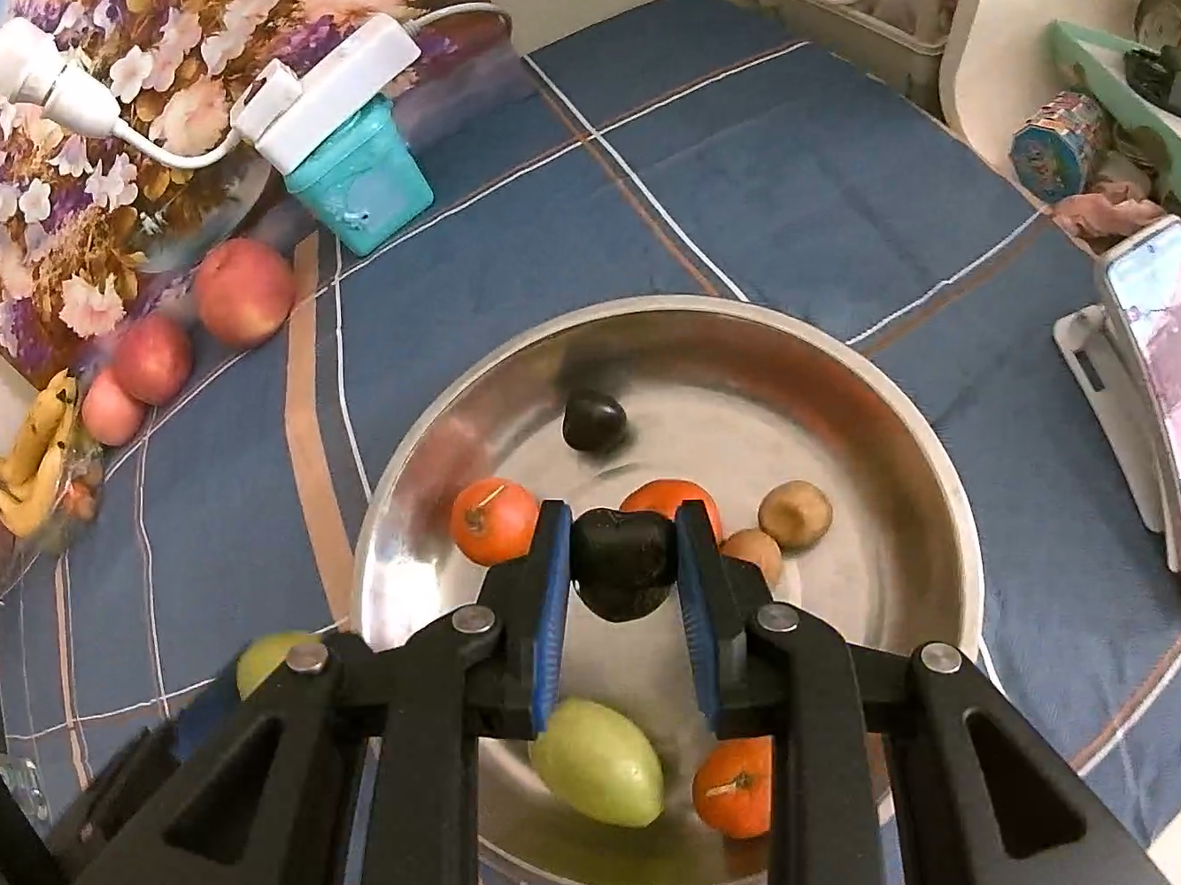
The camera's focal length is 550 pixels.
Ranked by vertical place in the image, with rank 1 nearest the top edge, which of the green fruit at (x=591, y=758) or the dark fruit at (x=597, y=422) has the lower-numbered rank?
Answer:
the dark fruit
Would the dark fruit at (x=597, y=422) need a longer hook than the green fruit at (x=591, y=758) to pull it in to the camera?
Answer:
yes
